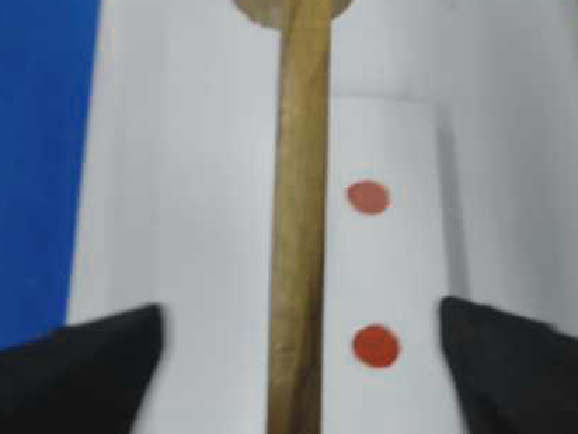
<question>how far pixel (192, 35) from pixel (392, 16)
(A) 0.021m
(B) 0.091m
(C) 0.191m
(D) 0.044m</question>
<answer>B</answer>
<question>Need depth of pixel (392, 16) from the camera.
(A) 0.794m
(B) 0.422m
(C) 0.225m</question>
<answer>B</answer>
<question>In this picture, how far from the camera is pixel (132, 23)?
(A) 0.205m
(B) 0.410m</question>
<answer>B</answer>
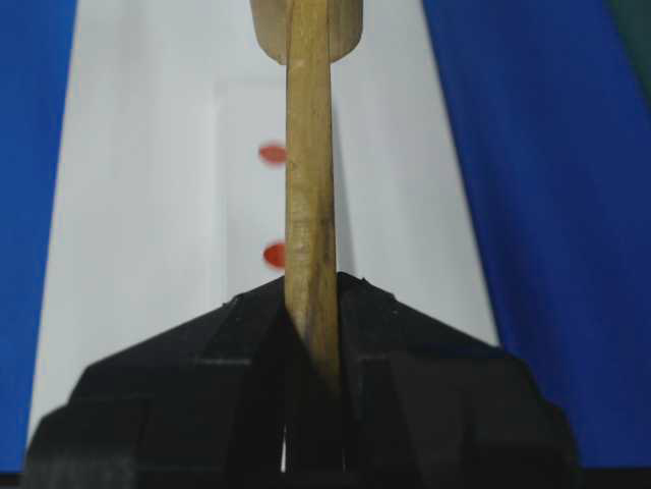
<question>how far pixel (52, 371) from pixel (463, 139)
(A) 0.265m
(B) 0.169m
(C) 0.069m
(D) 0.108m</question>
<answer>A</answer>
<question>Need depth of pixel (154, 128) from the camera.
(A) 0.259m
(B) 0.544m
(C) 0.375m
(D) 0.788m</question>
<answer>C</answer>
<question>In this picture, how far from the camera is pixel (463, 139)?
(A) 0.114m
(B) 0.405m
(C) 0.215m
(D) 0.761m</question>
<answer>B</answer>
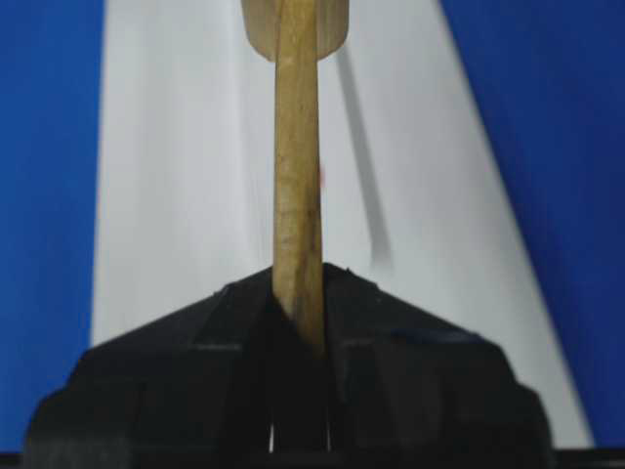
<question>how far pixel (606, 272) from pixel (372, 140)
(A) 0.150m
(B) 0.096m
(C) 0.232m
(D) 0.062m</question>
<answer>A</answer>
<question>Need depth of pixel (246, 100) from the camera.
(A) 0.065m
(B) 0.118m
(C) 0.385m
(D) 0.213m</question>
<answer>C</answer>
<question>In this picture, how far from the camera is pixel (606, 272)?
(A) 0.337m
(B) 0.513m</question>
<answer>A</answer>
